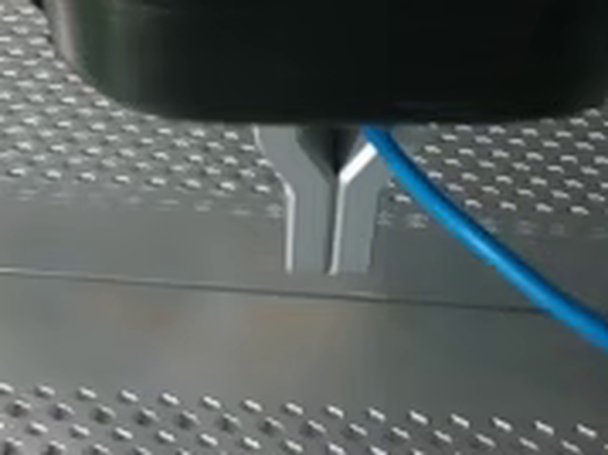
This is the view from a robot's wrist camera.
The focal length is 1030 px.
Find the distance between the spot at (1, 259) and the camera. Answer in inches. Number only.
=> 21.3
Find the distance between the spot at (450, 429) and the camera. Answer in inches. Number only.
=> 19.6
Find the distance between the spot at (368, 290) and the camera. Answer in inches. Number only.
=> 21.6
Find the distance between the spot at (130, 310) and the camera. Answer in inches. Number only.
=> 20.7
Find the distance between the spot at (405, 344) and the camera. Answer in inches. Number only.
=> 20.8
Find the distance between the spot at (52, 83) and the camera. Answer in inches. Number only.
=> 24.7
